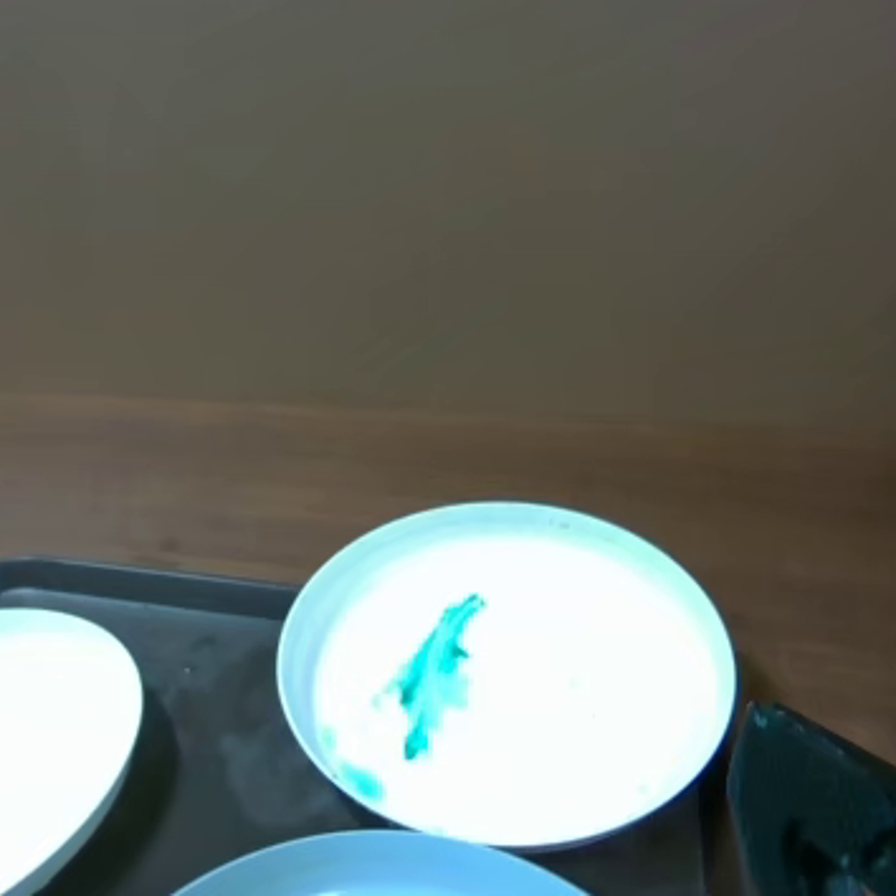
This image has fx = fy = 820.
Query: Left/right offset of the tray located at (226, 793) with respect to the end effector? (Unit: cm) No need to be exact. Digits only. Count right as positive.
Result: -5
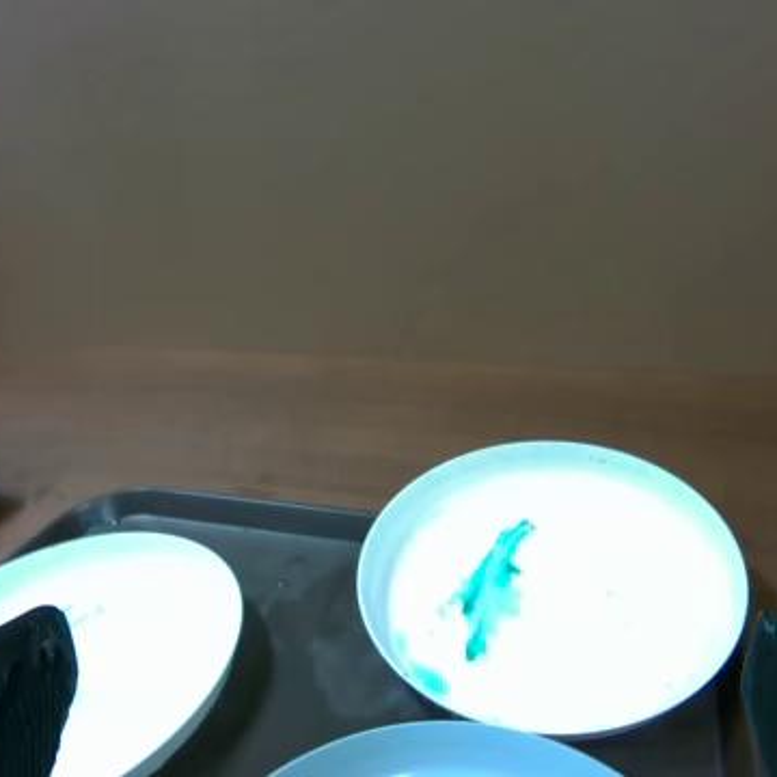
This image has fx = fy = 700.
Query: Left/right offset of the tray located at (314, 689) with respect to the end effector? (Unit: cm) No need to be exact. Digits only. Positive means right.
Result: -5
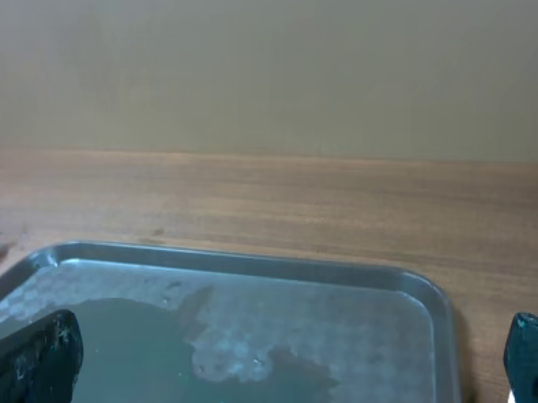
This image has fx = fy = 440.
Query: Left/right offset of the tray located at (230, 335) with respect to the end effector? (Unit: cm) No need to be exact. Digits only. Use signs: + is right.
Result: -5
